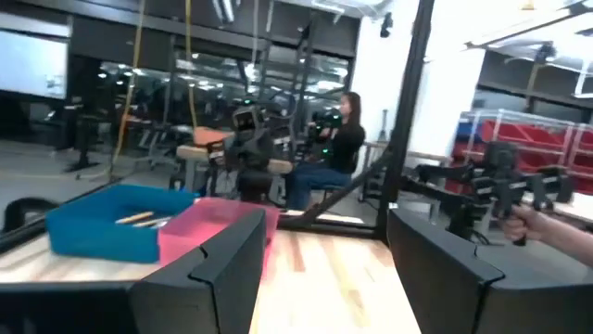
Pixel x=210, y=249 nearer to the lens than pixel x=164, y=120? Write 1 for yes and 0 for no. 1
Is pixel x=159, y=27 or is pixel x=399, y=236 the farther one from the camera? Pixel x=159, y=27 is the farther one.
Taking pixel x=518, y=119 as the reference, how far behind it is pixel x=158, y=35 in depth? Just about 0.58 metres.
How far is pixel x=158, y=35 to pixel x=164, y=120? It's about 1.36 metres.
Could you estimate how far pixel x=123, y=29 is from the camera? Looks like 4.22 metres.
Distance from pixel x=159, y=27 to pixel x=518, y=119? 5.00 metres or so.
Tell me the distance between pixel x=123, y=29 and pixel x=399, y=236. Best guess: 5.24 metres.
